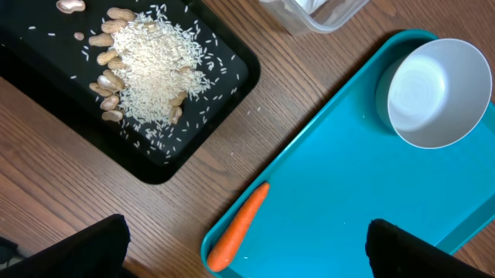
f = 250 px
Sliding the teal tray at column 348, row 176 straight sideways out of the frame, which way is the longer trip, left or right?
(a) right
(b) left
b
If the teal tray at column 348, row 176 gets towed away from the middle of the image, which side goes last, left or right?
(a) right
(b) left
b
